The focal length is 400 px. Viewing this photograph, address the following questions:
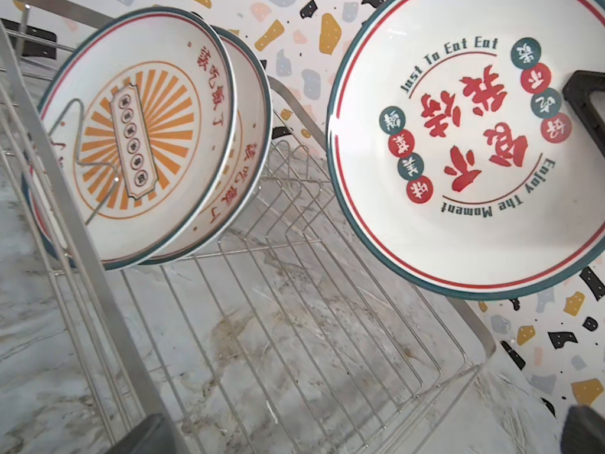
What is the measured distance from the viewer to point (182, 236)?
0.297 m

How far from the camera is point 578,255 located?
0.711ft

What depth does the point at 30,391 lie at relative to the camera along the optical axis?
0.843 feet

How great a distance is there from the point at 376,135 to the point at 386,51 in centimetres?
5.2

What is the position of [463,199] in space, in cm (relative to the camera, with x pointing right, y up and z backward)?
(11.0, 1.7, -25.5)

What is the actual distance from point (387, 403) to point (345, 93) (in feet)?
0.948

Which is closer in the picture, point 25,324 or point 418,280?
point 418,280

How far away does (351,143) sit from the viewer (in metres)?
0.269

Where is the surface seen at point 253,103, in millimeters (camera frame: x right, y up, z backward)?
(-33, 85, -299)

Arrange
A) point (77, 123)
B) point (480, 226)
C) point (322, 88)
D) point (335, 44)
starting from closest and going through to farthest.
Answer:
point (480, 226) < point (77, 123) < point (335, 44) < point (322, 88)

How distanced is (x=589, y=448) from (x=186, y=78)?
0.968ft

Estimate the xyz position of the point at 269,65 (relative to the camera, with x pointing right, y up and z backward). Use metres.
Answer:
(-0.047, 0.235, -0.624)

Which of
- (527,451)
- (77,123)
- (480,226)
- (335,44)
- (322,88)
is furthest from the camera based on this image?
(322,88)

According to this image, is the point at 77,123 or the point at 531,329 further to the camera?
the point at 531,329

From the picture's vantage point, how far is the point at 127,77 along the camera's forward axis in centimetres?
32.2

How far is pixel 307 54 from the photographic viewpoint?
0.636 m

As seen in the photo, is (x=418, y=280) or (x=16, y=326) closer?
(x=418, y=280)

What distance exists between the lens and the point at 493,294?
237 mm

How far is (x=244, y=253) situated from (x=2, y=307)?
202 millimetres

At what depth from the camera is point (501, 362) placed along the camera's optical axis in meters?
0.599

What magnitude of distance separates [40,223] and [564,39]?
14.41 inches

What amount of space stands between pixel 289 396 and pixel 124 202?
0.191m

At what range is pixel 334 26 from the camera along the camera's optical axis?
0.618m
